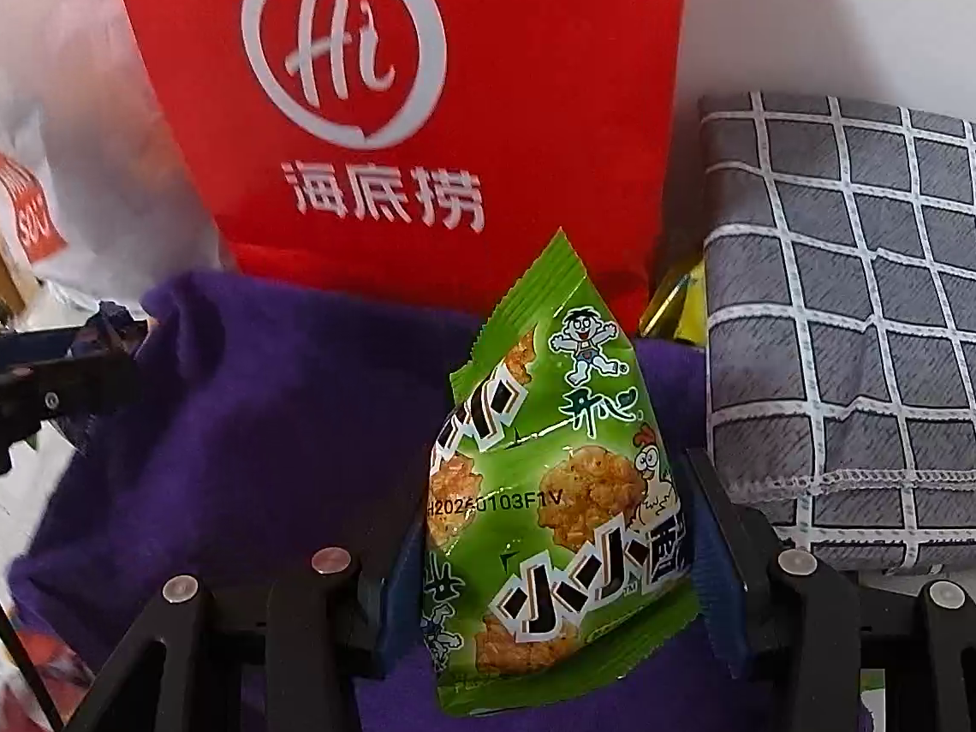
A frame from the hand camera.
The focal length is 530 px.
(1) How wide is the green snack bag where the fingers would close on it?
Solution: 4.4 cm
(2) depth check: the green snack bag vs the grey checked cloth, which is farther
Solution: the grey checked cloth
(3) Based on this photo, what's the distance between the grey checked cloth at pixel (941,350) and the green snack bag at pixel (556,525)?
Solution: 18.9 cm
